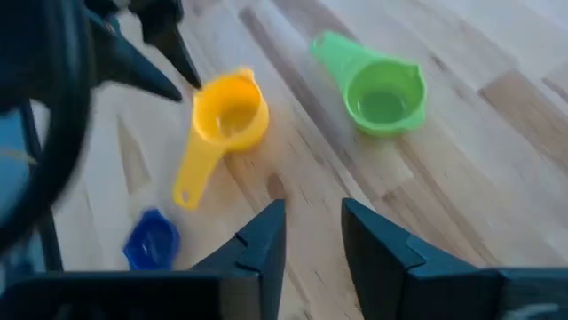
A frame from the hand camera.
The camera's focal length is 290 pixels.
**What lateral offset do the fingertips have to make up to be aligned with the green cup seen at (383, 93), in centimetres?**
Right by 7.8cm.

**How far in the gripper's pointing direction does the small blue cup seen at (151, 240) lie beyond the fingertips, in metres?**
About 0.145m.

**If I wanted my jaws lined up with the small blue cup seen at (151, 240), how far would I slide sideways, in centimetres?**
Left by 14.9cm.

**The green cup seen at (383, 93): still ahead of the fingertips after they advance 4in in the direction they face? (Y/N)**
Y.

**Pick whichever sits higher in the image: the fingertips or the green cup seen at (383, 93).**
The green cup seen at (383, 93).

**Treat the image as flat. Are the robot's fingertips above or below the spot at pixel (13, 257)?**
Above.

